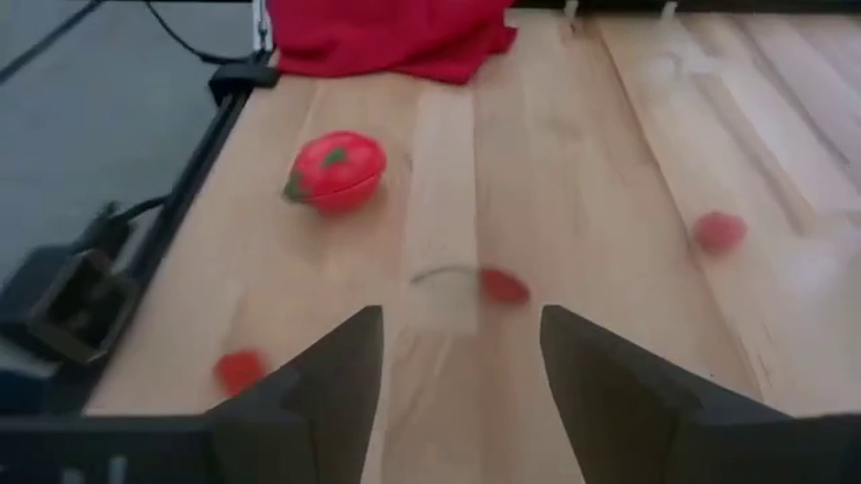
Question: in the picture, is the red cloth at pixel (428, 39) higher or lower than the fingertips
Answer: higher

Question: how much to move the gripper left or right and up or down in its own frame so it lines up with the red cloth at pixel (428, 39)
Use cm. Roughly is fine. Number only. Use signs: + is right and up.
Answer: (-1, 9)

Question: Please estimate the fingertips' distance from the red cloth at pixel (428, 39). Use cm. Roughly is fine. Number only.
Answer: 35

